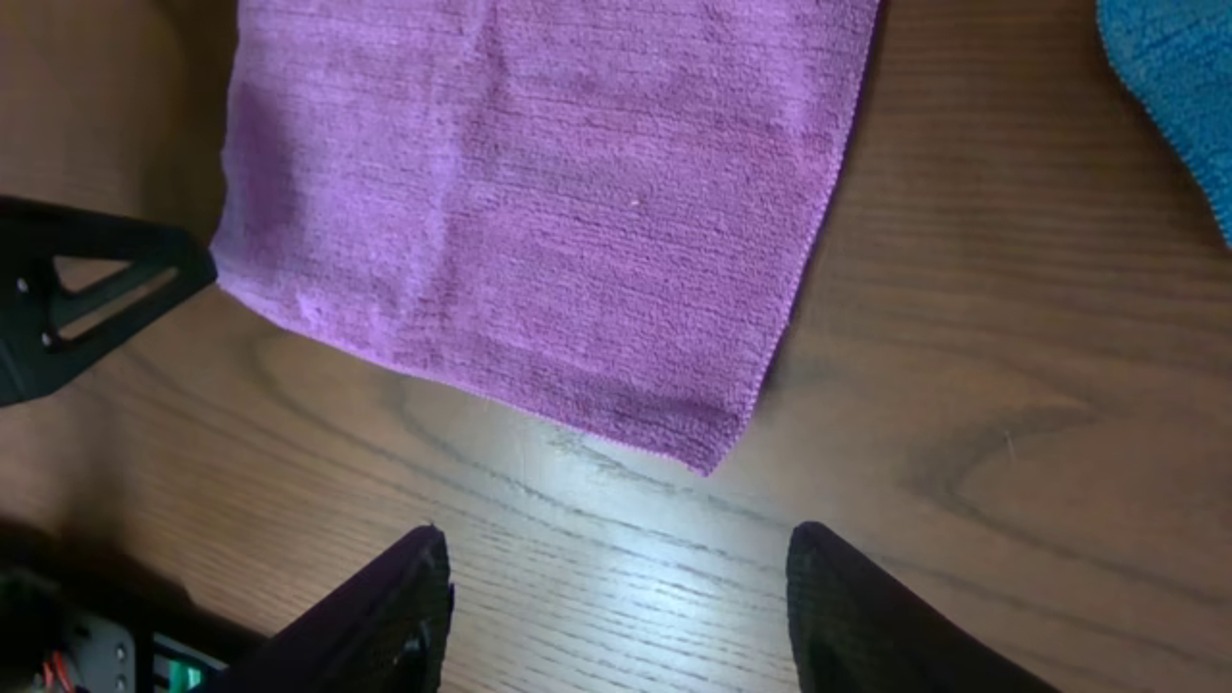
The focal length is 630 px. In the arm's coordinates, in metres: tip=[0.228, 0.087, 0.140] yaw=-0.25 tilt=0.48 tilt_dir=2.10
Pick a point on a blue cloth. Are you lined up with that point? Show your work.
Blue cloth: at (1165, 35)
Going straight down, the gripper lands at: (744, 410)
Gap right in the picture: about 0.113 m
Gap up in the picture: about 0.116 m
Picture right, in the arm's axes = (cos(yaw), sin(yaw)) = (cos(-0.25), sin(-0.25)) = (0.969, -0.247)
Picture up, in the arm's axes = (-sin(yaw), cos(yaw)) = (0.247, 0.969)
Move = gap right * picture right + gap up * picture up = 0.113 * (0.969, -0.247) + 0.116 * (0.247, 0.969) = (0.138, 0.084) m
New position = tip + move = (0.228, 0.087) + (0.138, 0.084) = (0.366, 0.171) m
Distance to move = sqrt(0.138^2 + 0.084^2) = 0.162 m
Lined up (within 0.02 m)? 0.162 >= 0.02, so no
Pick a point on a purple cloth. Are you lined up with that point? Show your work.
Purple cloth: at (532, 172)
Going straight down, the gripper lands at: (744, 410)
Gap right in the picture: about -0.090 m
Gap up in the picture: about 0.090 m
Picture right, in the arm's axes = (cos(yaw), sin(yaw)) = (cos(-0.25), sin(-0.25)) = (0.969, -0.247)
Picture up, in the arm's axes = (-sin(yaw), cos(yaw)) = (0.247, 0.969)
Move = gap right * picture right + gap up * picture up = -0.090 * (0.969, -0.247) + 0.090 * (0.247, 0.969) = (-0.065, 0.109) m
New position = tip + move = (0.228, 0.087) + (-0.065, 0.109) = (0.163, 0.196) m
Distance to move = sqrt((-0.065)^2 + 0.109^2) = 0.127 m
Lined up (within 0.02 m)? 0.127 >= 0.02, so no
